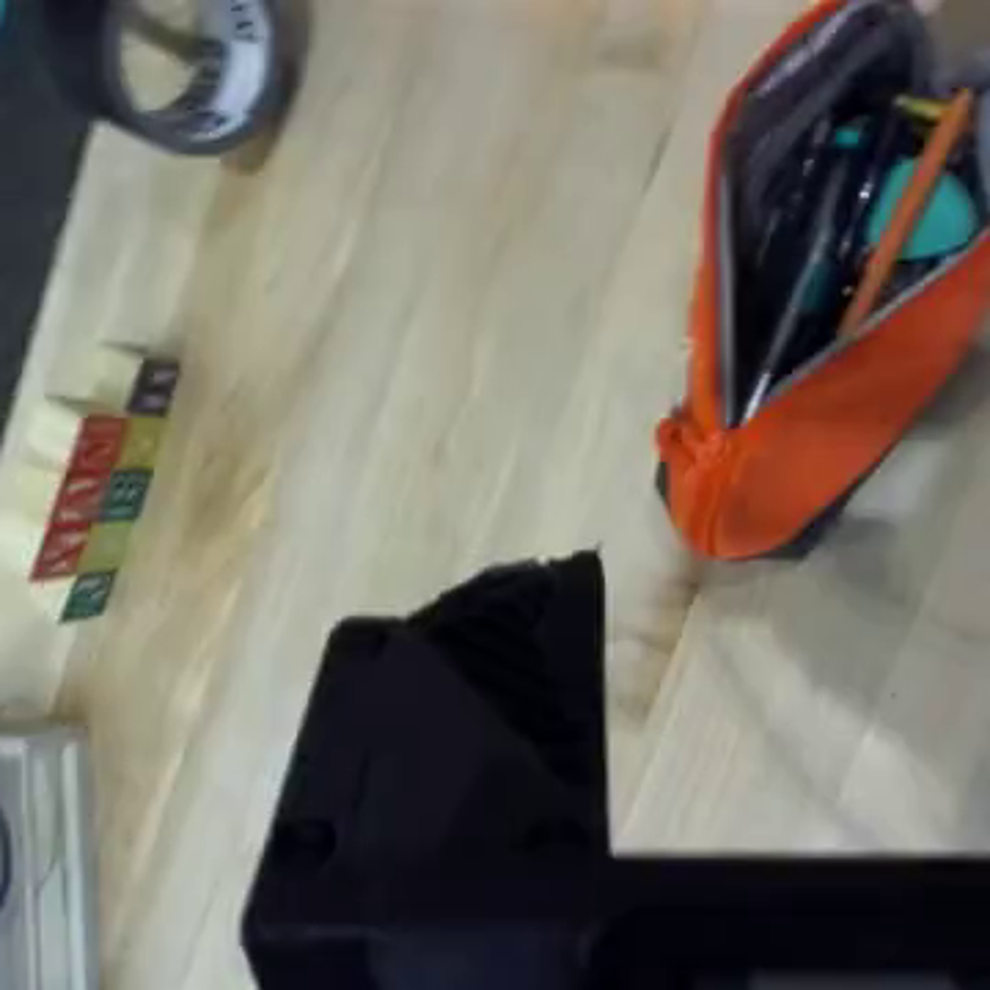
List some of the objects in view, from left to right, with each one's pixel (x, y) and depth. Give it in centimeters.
colorful letter block: [61, 551], 51.0 cm
colorful letter block: [81, 496], 50.6 cm
colorful letter block: [89, 595], 54.3 cm
colorful letter block: [103, 438], 50.4 cm
colorful letter block: [108, 543], 53.7 cm
colorful letter block: [127, 490], 53.4 cm
colorful letter block: [141, 446], 53.0 cm
colorful letter block: [152, 391], 52.7 cm
roll of tape: [240, 78], 49.3 cm
black pen: [823, 224], 40.7 cm
orange pencil: [952, 122], 39.0 cm

